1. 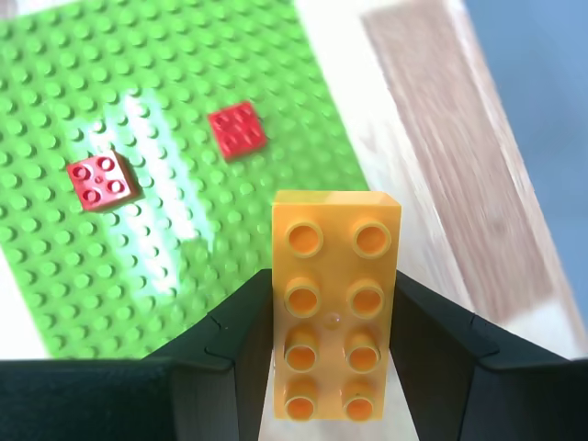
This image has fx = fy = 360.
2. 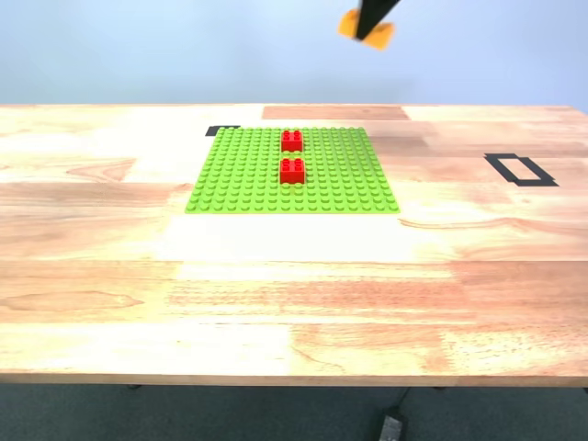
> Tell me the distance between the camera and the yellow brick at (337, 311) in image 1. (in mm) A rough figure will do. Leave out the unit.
96
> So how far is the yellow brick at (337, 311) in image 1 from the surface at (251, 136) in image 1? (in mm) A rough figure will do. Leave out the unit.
185
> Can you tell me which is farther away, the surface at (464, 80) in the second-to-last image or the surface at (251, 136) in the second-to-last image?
surface at (464, 80) in the second-to-last image
